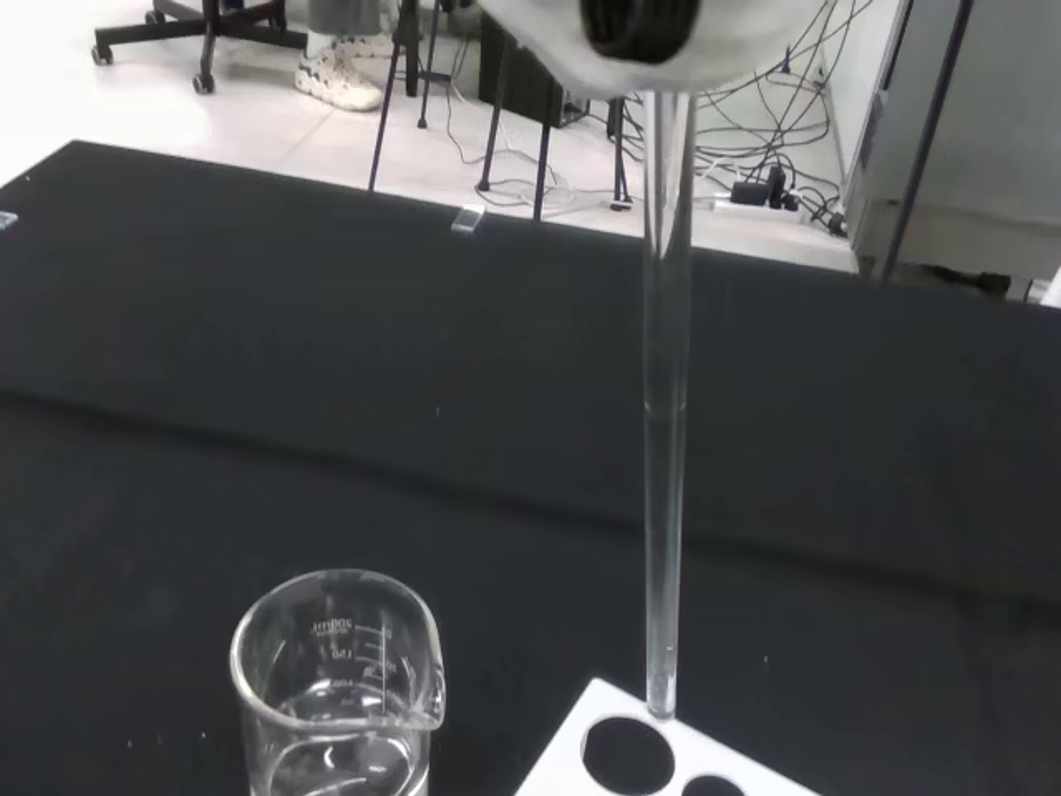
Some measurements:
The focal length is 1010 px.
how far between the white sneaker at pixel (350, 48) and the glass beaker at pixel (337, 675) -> 2953mm
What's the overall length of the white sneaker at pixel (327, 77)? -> 264mm
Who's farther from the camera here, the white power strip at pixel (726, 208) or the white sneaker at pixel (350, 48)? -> The white sneaker
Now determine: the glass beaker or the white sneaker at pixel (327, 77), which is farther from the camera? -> The white sneaker
